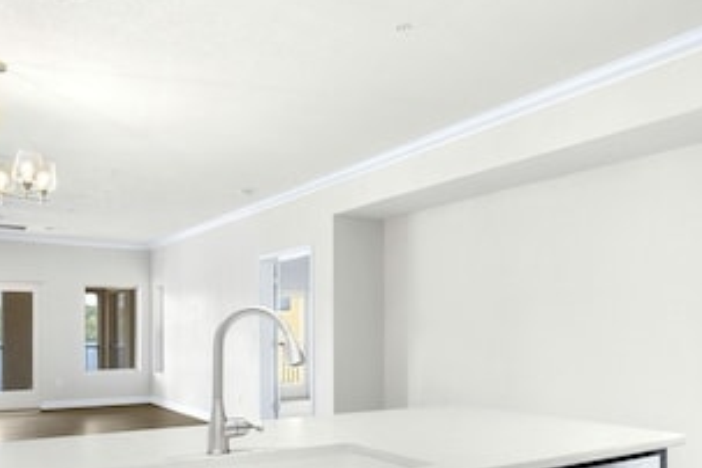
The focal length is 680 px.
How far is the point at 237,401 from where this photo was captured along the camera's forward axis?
26.6ft

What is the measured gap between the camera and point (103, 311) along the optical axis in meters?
11.1

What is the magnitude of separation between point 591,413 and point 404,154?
238 cm

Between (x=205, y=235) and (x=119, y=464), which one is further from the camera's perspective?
(x=205, y=235)

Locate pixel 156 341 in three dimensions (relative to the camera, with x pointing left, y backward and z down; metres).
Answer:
(3.10, -11.13, 1.79)

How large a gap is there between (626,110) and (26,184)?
11.1 ft

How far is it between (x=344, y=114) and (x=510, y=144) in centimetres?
109

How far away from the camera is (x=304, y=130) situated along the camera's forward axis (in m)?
4.97

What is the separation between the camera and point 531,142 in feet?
13.7

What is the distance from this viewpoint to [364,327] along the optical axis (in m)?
6.43

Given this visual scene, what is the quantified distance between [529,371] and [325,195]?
2.66 meters

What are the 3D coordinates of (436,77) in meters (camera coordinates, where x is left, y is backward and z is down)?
(-0.49, -3.89, -0.84)

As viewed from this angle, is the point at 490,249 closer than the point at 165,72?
No

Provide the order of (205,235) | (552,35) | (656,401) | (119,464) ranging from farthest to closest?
(205,235), (656,401), (552,35), (119,464)

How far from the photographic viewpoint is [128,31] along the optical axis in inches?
134

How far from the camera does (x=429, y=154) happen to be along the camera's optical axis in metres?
5.11

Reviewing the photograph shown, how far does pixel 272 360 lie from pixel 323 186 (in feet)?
7.14

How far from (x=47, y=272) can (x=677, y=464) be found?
9.41 metres

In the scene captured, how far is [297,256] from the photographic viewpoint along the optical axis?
23.0ft

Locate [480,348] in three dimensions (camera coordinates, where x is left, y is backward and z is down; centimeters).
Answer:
(-105, -531, 93)

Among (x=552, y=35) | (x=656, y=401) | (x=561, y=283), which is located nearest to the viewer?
(x=552, y=35)

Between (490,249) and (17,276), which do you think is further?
(17,276)

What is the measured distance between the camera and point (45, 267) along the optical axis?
417 inches
